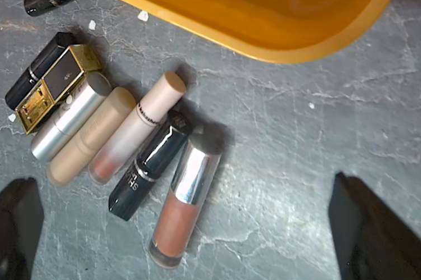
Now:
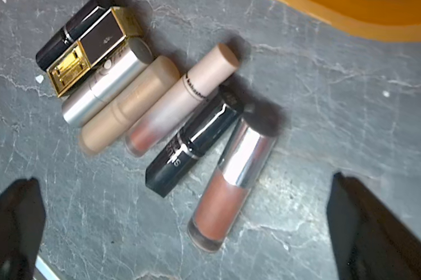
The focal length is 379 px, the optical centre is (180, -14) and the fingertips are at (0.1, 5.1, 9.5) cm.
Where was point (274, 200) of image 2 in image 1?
[225, 213]
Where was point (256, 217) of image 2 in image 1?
[210, 231]
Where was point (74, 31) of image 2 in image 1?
[38, 70]
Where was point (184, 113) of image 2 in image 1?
[139, 140]
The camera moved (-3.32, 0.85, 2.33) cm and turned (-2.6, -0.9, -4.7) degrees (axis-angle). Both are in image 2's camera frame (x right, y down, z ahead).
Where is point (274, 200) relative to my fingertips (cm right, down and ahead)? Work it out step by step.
Same point in image 1: (225, 213)
Lens distortion: small
Corrected for the turn = (225, 213) rotated by (2.6, 0.9, 4.7) degrees = (212, 194)
Disparity in x = 212 − 274 = -62 px
Pixels from centre = 212 − 180 = 32 px
Depth = (focal length × move right − pixels from centre × move ahead) / disparity = (379 × (-3.32) − 32 × 2.33) / (-62) = (-1258.28 − 74.56) / (-62) = -1332.84 / (-62) = 21.5 cm
Right of the camera ≈ 5.4 cm
Down from the camera ≈ 11.3 cm
From the fingertips = (right, down, depth) − fingertips = (5.4, 11.3, 21.5) − (0.1, 5.1, 9.5) = (5.3, 6.2, 12.0) cm
If I closed now, would that point be between the fingertips? no
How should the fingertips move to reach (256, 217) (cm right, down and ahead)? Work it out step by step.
Same point in image 1: (210, 231)
Lens distortion: small
Corrected for the turn = (210, 231) rotated by (2.6, 0.9, 4.7) degrees = (196, 209)
Disparity in x = 196 − 256 = -60 px
Pixels from centre = 196 − 180 = 16 px
Depth = (focal length × move right − pixels from centre × move ahead) / disparity = (379 × (-3.32) − 16 × 2.33) / (-60) = (-1258.28 − 37.28) / (-60) = -1295.56 / (-60) = 21.6 cm
Right of the camera ≈ 4.3 cm
Down from the camera ≈ 12.3 cm
From the fingertips = (right, down, depth) − fingertips = (4.3, 12.3, 21.6) − (0.1, 5.1, 9.5) = (4.2, 7.2, 12.1) cm
If I closed now, would that point be between the fingertips? no
